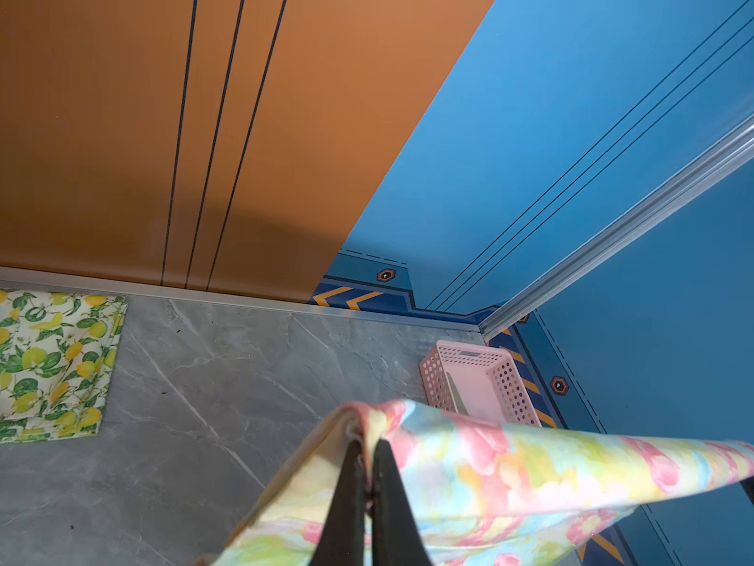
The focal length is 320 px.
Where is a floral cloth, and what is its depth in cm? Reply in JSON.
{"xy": [20, 348], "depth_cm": 39.2}
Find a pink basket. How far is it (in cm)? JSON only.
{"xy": [470, 376], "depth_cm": 80.5}
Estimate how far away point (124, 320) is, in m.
0.49
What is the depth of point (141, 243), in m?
0.49
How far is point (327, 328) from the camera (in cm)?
67.2
